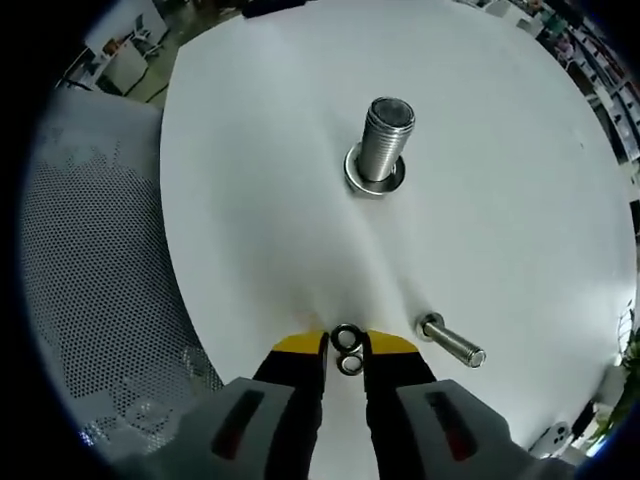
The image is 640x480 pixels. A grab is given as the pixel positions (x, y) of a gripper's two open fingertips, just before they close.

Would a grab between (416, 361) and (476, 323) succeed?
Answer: Yes

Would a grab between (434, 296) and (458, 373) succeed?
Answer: Yes

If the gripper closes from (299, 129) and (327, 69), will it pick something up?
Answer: No

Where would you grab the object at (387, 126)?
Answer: [[345, 138], [413, 160]]

